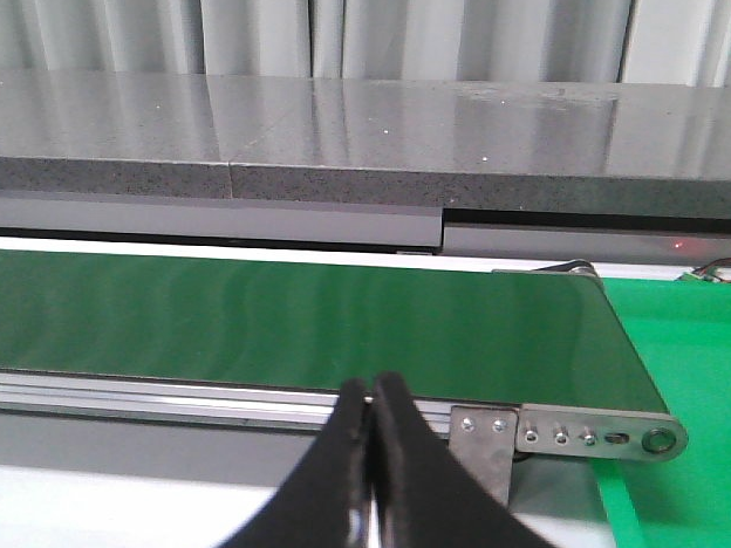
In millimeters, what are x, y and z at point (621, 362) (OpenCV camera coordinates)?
(146, 50, 333)

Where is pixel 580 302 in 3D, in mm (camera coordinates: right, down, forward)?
(146, 19, 394)

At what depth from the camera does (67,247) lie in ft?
2.089

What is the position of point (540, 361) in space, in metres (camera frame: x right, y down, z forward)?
(0.100, 0.050, 0.333)

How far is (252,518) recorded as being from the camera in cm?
7.0

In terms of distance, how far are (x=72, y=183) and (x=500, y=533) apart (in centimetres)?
66.3

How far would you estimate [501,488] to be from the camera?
0.320 m

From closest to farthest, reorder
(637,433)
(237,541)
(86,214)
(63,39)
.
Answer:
(237,541), (637,433), (86,214), (63,39)

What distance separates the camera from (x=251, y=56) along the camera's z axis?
4.074 ft

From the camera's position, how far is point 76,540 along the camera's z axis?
31.0 cm

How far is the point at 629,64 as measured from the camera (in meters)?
1.140

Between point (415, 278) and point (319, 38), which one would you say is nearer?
point (415, 278)

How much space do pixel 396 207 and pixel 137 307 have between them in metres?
0.308

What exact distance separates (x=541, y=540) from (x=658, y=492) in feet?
1.062

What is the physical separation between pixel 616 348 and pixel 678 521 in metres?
0.096

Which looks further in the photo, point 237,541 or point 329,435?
point 329,435

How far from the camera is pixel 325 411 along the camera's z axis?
31.2 cm

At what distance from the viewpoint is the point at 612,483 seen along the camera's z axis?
30.4cm

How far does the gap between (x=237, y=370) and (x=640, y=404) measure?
0.213 meters

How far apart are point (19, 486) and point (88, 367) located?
0.287ft

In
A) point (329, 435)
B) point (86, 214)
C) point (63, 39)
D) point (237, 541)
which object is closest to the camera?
point (237, 541)

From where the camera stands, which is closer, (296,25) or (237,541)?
(237,541)

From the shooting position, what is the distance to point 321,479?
0.255 feet
